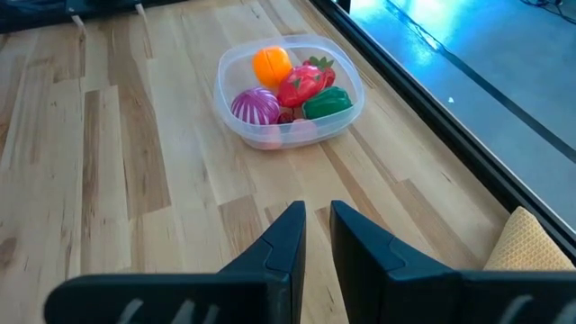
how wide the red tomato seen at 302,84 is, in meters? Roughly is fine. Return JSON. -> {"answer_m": 0.04}
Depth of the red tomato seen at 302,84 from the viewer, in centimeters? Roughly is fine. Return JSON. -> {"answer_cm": 35}
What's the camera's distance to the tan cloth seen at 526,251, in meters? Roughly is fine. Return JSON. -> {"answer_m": 0.25}
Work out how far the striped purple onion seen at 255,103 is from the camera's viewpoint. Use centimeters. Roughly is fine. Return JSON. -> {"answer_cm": 34}
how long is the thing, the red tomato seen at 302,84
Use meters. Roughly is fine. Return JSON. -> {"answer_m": 0.06}
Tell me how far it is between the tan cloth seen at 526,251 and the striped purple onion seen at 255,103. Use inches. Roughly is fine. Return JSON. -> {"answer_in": 12}
